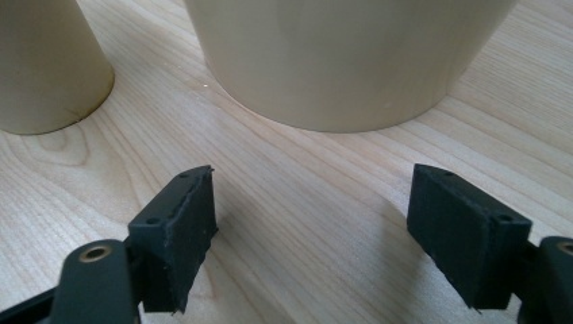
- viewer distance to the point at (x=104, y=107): 0.13 m
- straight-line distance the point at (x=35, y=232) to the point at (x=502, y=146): 0.18 m
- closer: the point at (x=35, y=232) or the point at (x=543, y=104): the point at (x=35, y=232)
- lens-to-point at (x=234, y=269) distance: 0.10 m
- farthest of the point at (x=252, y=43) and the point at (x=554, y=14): the point at (x=554, y=14)
